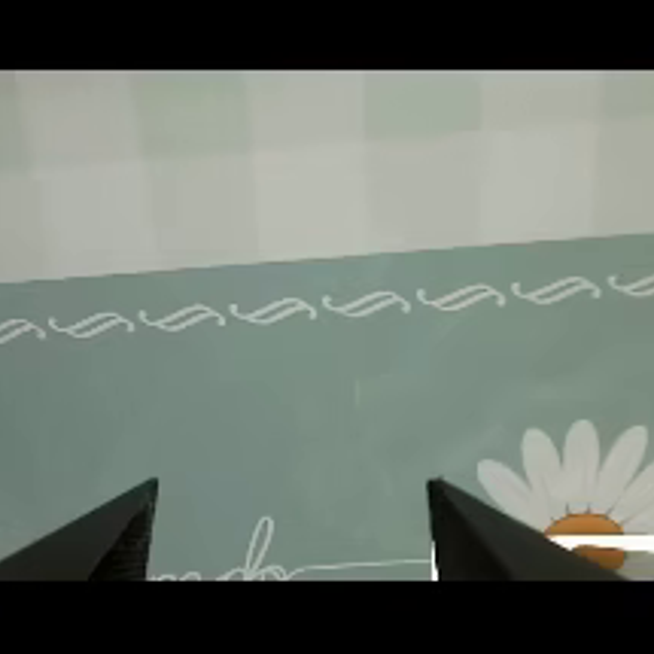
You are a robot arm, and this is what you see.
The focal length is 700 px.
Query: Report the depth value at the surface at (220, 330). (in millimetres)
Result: 271 millimetres
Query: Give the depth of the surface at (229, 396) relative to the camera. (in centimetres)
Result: 28 centimetres
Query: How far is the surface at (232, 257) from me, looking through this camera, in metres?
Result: 0.26 metres
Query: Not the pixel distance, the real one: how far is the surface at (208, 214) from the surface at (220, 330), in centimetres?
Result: 4 centimetres
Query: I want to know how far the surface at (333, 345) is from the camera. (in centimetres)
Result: 27 centimetres
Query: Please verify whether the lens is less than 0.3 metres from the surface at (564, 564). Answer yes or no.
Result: yes
